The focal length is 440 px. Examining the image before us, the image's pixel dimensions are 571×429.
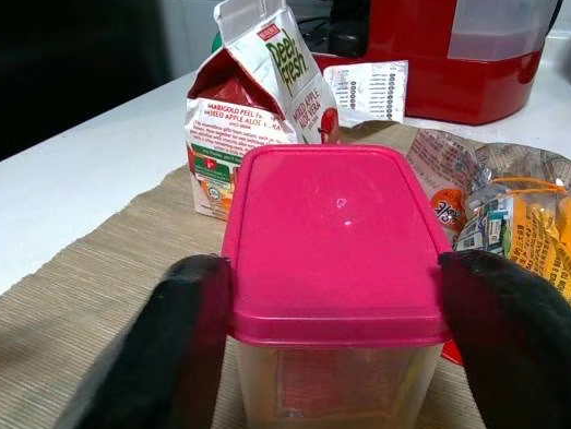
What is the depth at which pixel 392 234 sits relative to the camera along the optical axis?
12.2 centimetres

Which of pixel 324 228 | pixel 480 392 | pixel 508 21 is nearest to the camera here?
pixel 480 392

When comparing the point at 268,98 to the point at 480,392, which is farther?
the point at 268,98

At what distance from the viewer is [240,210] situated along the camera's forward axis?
0.444 ft

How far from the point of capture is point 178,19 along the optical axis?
676mm

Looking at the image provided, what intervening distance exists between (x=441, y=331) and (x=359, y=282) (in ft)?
0.071

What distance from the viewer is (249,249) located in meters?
0.119

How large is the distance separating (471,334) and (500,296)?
15 millimetres

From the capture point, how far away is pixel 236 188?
14.7cm

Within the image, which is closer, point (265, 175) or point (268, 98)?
point (265, 175)

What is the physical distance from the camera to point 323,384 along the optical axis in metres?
0.114

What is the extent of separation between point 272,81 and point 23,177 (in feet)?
0.661

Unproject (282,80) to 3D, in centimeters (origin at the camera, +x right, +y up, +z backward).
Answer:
(-0.1, 6.1, -20.2)

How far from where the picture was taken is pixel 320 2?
536 mm

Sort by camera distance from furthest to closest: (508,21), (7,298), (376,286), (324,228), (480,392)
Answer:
1. (508,21)
2. (7,298)
3. (324,228)
4. (376,286)
5. (480,392)

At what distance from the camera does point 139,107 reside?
0.407 meters

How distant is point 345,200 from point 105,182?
0.201 meters

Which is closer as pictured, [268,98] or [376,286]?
[376,286]

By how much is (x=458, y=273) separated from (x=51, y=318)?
16.5cm

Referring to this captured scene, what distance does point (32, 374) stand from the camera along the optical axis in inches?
6.41

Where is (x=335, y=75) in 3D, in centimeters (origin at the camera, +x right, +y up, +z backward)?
(4.3, 11.7, -37.4)

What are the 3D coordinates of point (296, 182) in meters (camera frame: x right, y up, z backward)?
(0.004, 0.010, -0.149)

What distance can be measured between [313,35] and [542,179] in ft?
1.086
